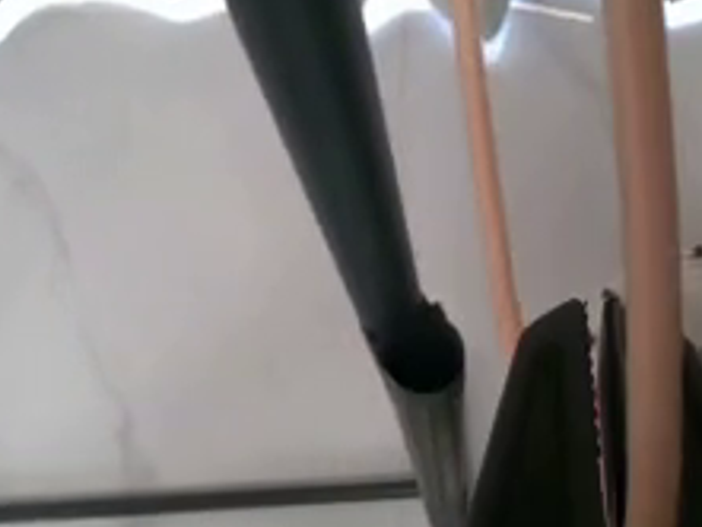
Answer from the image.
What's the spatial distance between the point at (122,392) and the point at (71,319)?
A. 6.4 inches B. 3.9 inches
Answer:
B
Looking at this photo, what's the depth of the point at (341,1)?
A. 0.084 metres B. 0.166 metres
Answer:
B
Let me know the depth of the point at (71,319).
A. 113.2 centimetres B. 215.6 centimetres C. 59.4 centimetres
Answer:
A
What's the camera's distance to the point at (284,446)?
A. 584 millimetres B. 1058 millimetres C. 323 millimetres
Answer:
B
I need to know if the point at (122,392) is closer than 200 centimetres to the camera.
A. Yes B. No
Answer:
A
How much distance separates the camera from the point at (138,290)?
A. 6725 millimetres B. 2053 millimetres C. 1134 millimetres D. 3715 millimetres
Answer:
C
